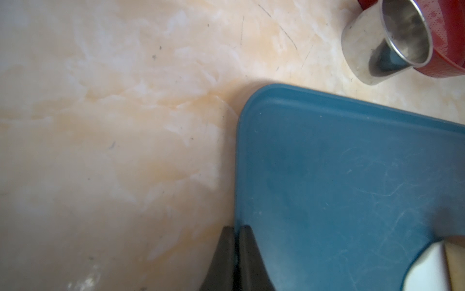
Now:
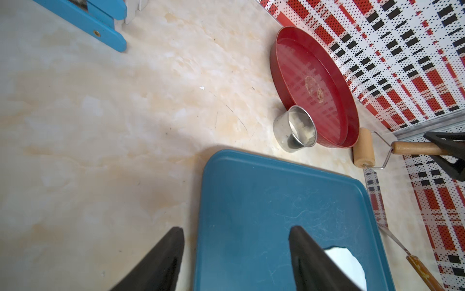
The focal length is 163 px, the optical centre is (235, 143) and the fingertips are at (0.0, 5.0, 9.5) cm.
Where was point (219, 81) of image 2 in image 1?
out of view
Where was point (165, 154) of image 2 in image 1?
[155, 93]
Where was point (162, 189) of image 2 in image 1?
[154, 154]
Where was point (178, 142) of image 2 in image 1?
[177, 71]
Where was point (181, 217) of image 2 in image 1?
[191, 197]
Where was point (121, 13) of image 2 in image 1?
out of view
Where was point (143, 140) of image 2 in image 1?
[113, 68]
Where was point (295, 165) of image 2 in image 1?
[388, 111]
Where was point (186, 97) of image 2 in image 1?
out of view
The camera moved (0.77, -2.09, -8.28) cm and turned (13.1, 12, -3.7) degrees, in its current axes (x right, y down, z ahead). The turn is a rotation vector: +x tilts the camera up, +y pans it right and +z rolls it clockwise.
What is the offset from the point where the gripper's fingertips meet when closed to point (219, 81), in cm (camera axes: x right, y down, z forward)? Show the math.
In image 1: out of view, so can't triangulate
Depth by eye ≈ 24.9 cm
Right of the camera ≈ -2.4 cm
Down from the camera ≈ -8.9 cm
Offset = (right, down, depth) - fingertips = (-2.4, -8.9, 24.9) - (0.0, 5.0, 9.5) = (-2.4, -13.9, 15.4) cm
Would closing now pinch that exact spot? no
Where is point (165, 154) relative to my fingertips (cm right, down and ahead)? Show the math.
In image 1: (155, 93)
Lens distortion: small
With the camera's turn undone = (155, 93) rotated by (-13.1, -12, 3.7) degrees = (115, 121)
Parallax in x = 115 - 165 = -50 px
Pixels from centre = 115 - 235 = -120 px
Depth = (focal length × move right - pixels from centre × move ahead) / parallax = (163 × 0.77 - (-120) × (-8.28)) / (-50) = (125.51 - 993.6) / (-50) = -868.09 / (-50) = 17.4 cm
Right of the camera = (x - centre x) × depth / focal length = (165 - 235) × 17.4 / 163 = -7.5 cm
Down from the camera = (y - centre y) × depth / focal length = (154 - 143) × 17.4 / 163 = 1.2 cm
Offset = (right, down, depth) - fingertips = (-7.5, 1.2, 17.4) - (0.0, 5.0, 9.5) = (-7.5, -3.8, 7.9) cm
Would closing now pinch that exact spot? no
